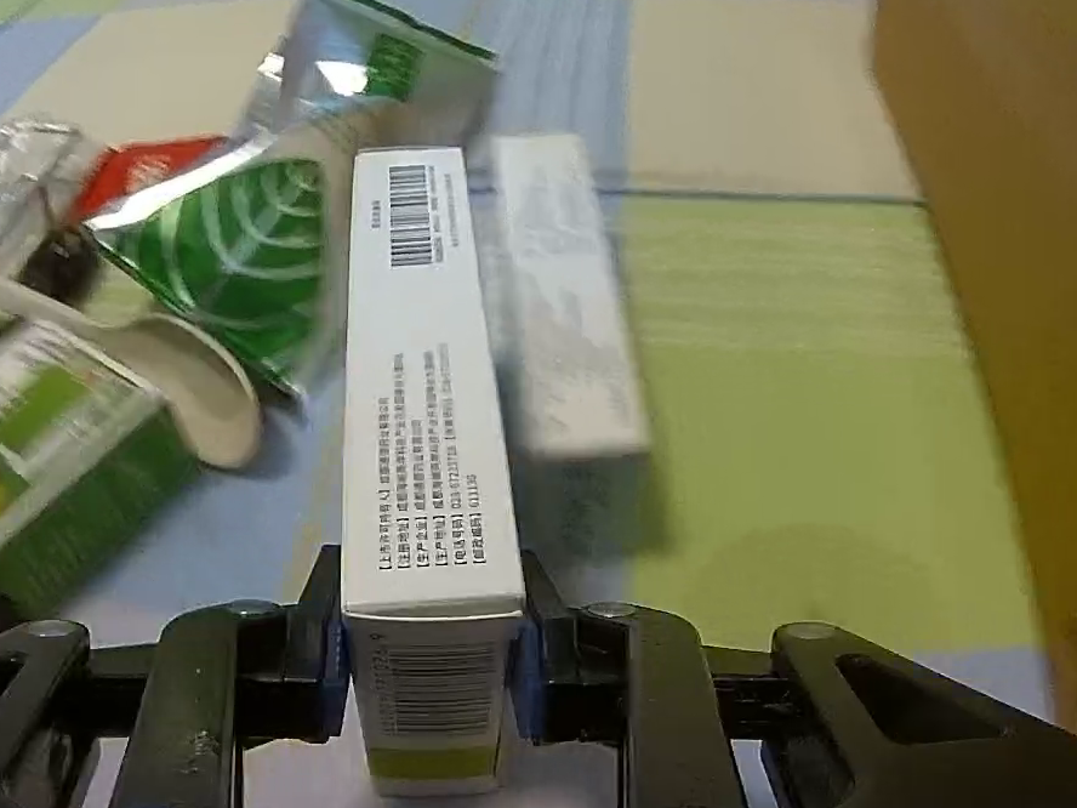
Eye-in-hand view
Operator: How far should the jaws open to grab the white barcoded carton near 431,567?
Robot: That'd be about 22 mm.
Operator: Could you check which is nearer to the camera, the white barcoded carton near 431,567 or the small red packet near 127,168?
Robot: Should be the white barcoded carton.
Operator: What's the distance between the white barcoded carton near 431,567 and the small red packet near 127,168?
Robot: approx 258 mm
